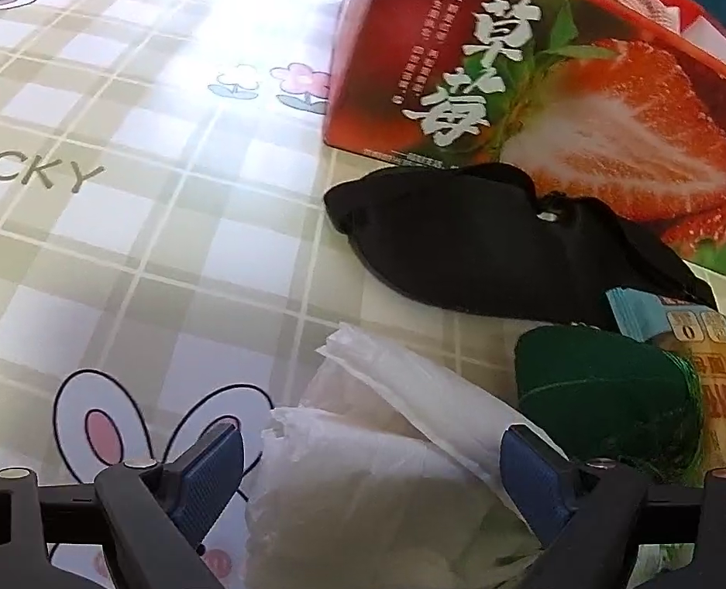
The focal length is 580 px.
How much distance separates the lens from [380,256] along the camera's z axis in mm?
243

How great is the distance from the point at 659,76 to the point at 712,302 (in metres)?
0.139

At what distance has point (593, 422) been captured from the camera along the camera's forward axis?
187 millimetres

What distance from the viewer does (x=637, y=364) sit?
19.1 centimetres

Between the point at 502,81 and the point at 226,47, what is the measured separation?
0.581 feet

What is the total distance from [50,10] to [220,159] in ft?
0.628

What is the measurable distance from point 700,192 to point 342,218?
0.714 ft

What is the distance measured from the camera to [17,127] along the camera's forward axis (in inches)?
9.23

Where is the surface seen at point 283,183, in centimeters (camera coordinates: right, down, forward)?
(-3.7, -5.2, 26.7)

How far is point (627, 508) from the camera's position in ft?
0.264

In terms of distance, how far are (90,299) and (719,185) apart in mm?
333

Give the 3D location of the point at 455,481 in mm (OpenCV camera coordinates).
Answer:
(21, 44, 129)

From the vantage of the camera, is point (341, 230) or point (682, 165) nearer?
point (341, 230)

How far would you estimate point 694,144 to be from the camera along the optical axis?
274 mm

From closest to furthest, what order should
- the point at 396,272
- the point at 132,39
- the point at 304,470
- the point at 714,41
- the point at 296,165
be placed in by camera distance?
the point at 304,470
the point at 396,272
the point at 296,165
the point at 132,39
the point at 714,41

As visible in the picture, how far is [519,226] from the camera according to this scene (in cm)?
27.7

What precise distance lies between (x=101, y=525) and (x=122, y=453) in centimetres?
8.8

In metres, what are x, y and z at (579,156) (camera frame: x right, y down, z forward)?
(0.115, -0.074, 0.287)

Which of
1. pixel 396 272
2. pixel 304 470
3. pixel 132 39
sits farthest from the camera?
pixel 132 39

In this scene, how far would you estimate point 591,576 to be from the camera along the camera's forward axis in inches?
2.49

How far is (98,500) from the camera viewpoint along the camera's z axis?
0.274ft

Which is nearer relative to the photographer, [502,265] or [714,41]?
[502,265]
